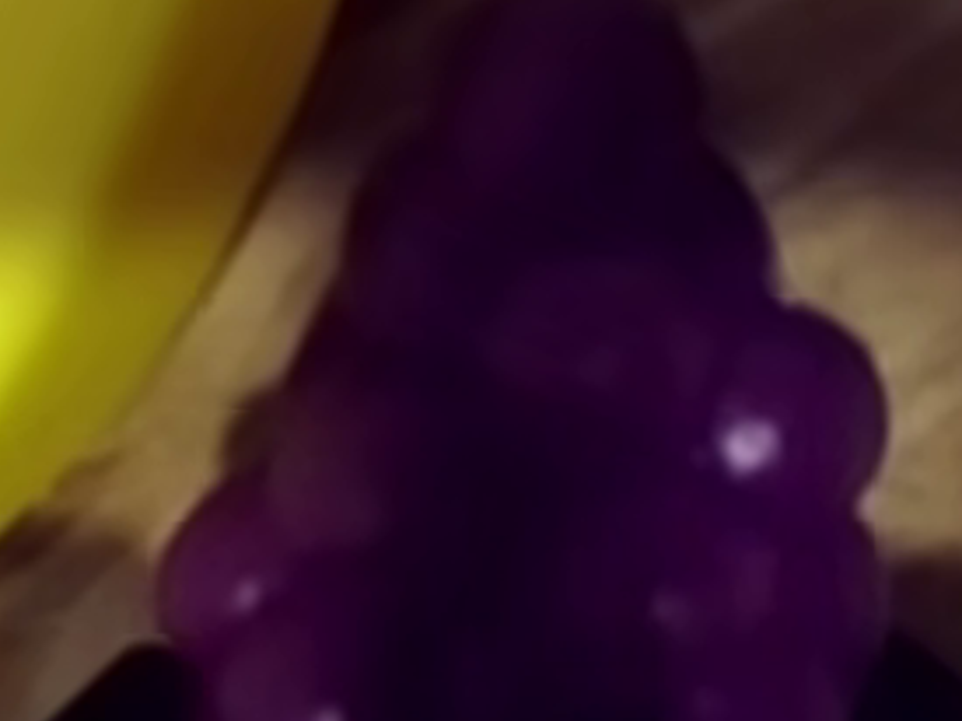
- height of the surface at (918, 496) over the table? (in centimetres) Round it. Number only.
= 0
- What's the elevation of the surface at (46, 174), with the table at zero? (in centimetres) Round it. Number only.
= 4
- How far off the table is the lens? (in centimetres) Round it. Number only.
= 12
